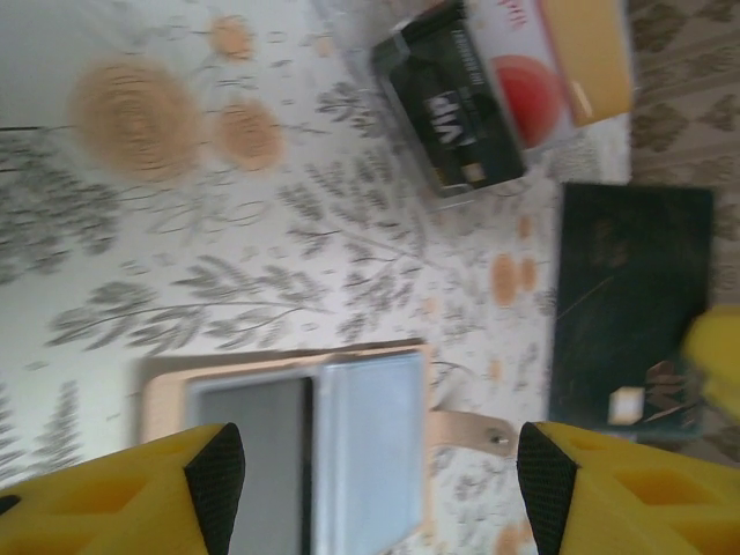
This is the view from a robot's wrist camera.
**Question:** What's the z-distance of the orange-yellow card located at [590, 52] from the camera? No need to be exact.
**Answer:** 21 cm.

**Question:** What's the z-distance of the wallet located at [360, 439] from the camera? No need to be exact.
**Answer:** 21 cm.

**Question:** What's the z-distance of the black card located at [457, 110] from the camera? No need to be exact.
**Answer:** 22 cm.

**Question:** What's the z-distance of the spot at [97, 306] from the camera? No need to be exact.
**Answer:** 14 cm.

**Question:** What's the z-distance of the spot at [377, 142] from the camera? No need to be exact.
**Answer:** 24 cm.

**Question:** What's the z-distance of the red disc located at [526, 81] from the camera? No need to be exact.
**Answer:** 22 cm.

